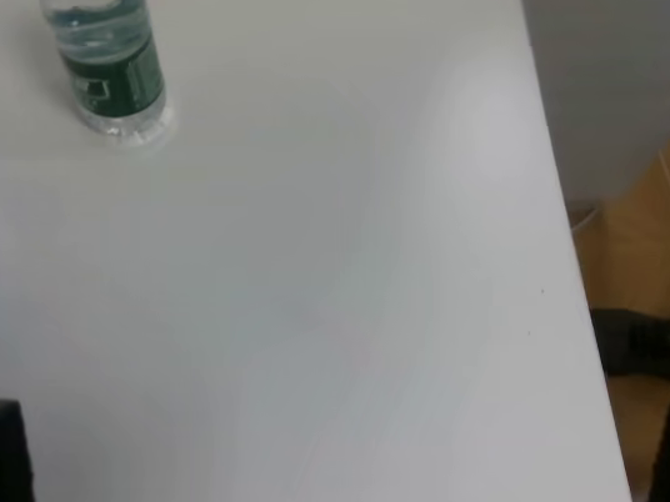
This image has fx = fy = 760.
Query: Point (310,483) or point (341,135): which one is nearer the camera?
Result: point (310,483)
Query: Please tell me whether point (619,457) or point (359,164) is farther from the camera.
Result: point (359,164)
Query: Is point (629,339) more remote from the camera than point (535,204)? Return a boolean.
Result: True
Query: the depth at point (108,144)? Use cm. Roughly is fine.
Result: 54
